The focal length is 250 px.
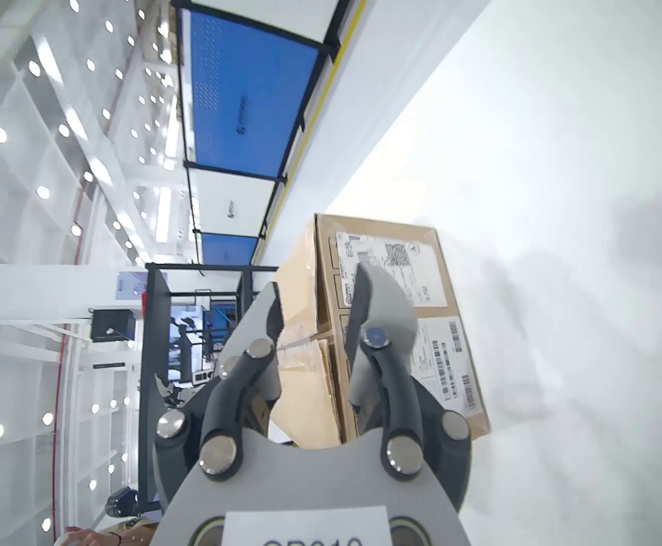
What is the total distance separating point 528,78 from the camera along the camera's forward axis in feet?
0.636

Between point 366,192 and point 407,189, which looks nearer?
point 407,189

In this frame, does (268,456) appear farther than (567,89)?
No

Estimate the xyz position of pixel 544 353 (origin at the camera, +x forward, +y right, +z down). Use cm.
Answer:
(19.8, 18.9, 6.2)

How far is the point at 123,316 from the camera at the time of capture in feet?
11.050

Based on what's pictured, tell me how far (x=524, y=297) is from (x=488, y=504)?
0.700 ft

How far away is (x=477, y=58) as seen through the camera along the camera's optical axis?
235 millimetres

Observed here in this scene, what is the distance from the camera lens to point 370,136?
157.2cm

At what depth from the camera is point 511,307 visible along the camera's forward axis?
222 mm

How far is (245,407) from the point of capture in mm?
74

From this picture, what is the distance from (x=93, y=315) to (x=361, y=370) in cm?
432.4

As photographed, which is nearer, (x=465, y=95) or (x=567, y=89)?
(x=567, y=89)

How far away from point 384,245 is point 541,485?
0.252 meters

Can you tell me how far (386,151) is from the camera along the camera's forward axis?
38.5cm

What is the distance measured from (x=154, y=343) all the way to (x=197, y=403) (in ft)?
3.149

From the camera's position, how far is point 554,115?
18.0 centimetres

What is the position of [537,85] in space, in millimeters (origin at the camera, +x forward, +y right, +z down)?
(188, 187, -163)

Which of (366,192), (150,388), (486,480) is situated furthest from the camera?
(150,388)

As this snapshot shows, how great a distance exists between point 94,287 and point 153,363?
352.5cm

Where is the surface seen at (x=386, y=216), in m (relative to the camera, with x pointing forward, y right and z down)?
(0.397, 0.109, -0.095)

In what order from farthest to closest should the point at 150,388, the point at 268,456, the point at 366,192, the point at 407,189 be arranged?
the point at 150,388 > the point at 366,192 > the point at 407,189 > the point at 268,456

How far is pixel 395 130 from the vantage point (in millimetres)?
362
